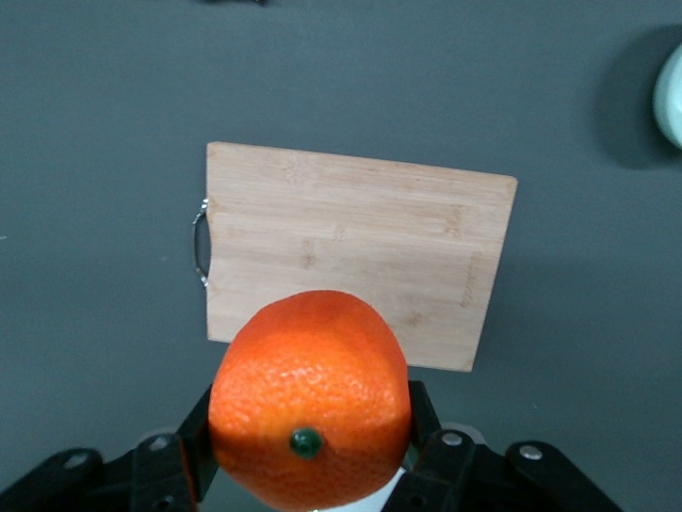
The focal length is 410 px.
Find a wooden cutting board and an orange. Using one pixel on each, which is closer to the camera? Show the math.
Wooden cutting board: at (406, 237), depth ≈ 45.6 cm
Orange: at (309, 405), depth ≈ 11.6 cm
Comparison: 11.6 < 45.6
Closer to the camera: orange
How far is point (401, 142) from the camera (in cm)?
43.8
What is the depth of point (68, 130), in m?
0.451
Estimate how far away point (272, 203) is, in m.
0.453
